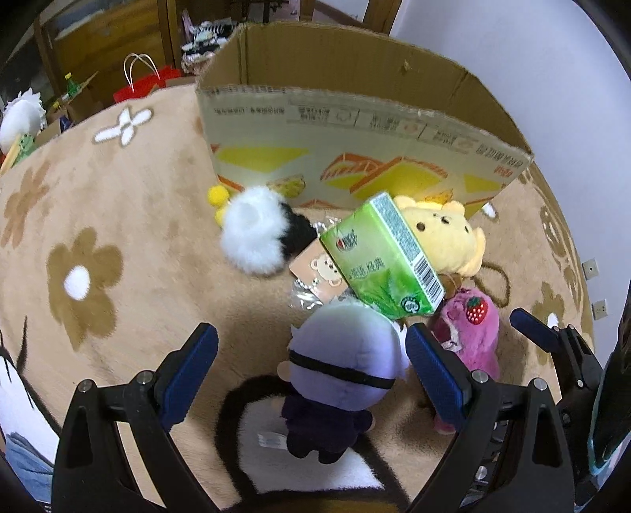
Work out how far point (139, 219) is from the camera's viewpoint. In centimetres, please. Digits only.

17.1

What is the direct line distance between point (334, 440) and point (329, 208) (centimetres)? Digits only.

16.8

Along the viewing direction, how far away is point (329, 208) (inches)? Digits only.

7.7

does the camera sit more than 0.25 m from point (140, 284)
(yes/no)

No.

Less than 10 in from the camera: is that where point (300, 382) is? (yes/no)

Yes.

